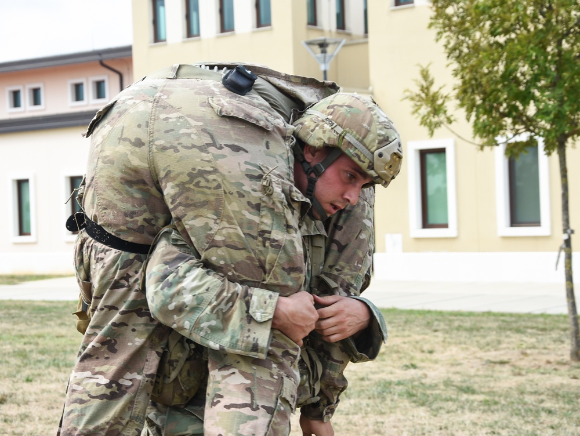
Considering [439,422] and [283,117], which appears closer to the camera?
[283,117]

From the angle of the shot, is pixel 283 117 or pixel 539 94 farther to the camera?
pixel 539 94

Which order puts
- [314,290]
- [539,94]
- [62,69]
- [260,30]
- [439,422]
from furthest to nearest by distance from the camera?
[62,69]
[260,30]
[539,94]
[439,422]
[314,290]

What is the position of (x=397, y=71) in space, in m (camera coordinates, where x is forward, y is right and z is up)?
(18.06, 2.23, 3.06)

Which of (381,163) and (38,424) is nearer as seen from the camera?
(381,163)

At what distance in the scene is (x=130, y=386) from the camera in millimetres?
2768

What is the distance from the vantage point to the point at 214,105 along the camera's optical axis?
2.66m

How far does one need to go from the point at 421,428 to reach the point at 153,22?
1884 cm

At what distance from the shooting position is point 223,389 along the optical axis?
2.65 metres

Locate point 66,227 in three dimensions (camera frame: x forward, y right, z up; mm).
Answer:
(3045, -783, -34)

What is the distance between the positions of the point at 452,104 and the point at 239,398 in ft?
49.6

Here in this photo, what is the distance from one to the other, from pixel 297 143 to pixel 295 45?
59.2 ft

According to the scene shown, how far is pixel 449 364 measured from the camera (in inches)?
318

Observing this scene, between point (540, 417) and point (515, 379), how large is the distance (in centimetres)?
139

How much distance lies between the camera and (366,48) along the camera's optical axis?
20.9 meters

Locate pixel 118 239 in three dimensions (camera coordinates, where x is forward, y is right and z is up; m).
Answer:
(2.75, -0.55, -0.07)

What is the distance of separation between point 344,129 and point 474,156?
14.6m

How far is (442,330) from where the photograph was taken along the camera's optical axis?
9.88m

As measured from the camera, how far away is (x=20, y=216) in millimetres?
25078

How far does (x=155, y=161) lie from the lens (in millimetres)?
2623

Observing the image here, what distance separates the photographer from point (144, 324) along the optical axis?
110 inches

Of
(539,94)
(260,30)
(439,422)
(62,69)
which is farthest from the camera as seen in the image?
(62,69)

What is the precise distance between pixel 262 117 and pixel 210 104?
0.17m
